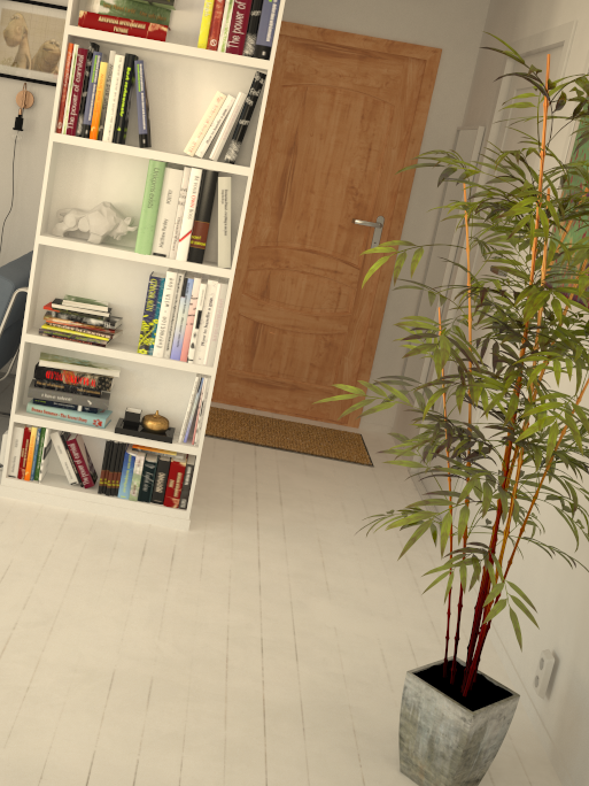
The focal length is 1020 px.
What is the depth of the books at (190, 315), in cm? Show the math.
Opposite edges: (196, 277), (185, 362)
Physical size ≈ 31.4 cm
Size in pixels = √((196 − 185)² + (362 − 277)²) = 86 px
Depth = focal length × physical size / size in pixels = 1020 × 31.4 / 86 = 372.4 cm
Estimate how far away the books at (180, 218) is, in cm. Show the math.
Opposite edges: (188, 167), (171, 259)
Physical size ≈ 33.5 cm
Size in pixels = √((188 − 171)² + (259 − 167)²) = 94 px
Depth = focal length × physical size / size in pixels = 1020 × 33.5 / 94 = 363.5 cm
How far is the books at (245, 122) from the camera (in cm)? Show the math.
Opposite edges: (262, 72), (228, 163)
Physical size ≈ 33.9 cm
Size in pixels = √((262 − 228)² + (163 − 72)²) = 97 px
Depth = focal length × physical size / size in pixels = 1020 × 33.9 / 97 = 356.5 cm
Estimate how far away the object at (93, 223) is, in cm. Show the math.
Opposite edges: (51, 231), (131, 217)
Physical size ≈ 28.8 cm
Size in pixels = √((131 − 51)² + (231 − 217)²) = 81 px
Depth = focal length × physical size / size in pixels = 1020 × 28.8 / 81 = 362.7 cm
